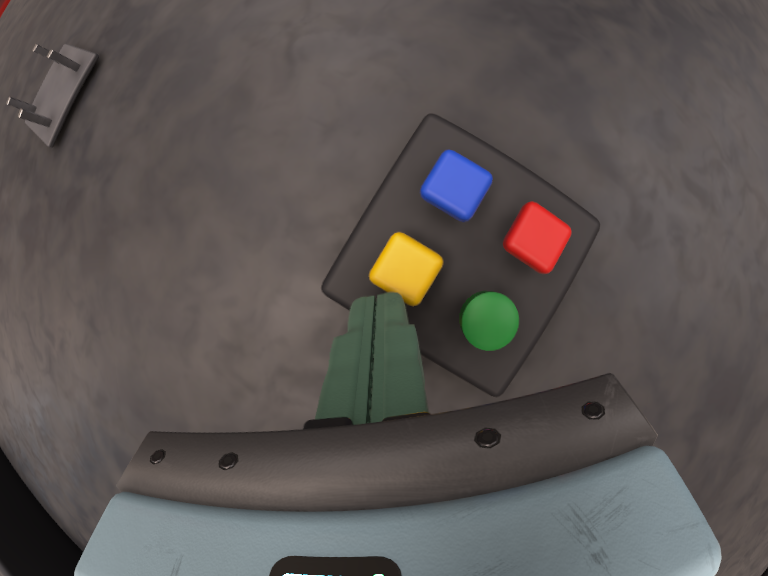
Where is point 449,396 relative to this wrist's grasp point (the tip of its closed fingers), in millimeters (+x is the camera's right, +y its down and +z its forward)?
(39, 51, 38)

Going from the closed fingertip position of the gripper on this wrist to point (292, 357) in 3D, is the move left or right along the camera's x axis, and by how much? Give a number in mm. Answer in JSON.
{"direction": "left", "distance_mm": 52}

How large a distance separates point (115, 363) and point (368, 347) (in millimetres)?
234

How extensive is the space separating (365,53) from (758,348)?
37.9 centimetres

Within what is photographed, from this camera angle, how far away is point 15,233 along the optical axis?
0.735 feet

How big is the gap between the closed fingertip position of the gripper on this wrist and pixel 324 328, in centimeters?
5.4

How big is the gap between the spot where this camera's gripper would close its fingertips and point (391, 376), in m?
0.06

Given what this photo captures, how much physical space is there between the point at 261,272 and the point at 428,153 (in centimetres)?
11.5

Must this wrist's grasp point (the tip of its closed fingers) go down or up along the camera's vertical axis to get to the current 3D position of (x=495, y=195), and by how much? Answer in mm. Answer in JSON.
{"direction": "up", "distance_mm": 57}

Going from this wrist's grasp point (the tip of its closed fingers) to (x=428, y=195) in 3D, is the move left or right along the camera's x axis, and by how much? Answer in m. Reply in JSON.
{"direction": "right", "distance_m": 0.021}

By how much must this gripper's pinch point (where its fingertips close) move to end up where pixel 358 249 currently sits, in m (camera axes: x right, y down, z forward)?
(-0.011, -0.030, 0.014)

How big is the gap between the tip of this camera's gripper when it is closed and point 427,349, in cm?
3.2

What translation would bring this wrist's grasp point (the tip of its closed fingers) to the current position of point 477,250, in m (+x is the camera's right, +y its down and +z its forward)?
(0.046, -0.029, 0.009)

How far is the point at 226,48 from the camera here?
19.0cm

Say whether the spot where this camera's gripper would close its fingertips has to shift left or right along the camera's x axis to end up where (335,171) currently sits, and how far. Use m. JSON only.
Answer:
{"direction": "left", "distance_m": 0.026}

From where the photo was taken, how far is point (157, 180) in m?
0.20

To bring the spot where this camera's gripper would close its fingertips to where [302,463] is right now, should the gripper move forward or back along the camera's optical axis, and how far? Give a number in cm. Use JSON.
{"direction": "back", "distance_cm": 9.5}

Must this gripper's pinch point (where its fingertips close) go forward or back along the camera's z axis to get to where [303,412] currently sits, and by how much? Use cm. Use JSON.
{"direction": "forward", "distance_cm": 4.7}

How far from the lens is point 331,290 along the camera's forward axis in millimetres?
169

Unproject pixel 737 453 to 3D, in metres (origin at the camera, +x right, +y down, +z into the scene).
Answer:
(0.320, 0.150, 0.169)
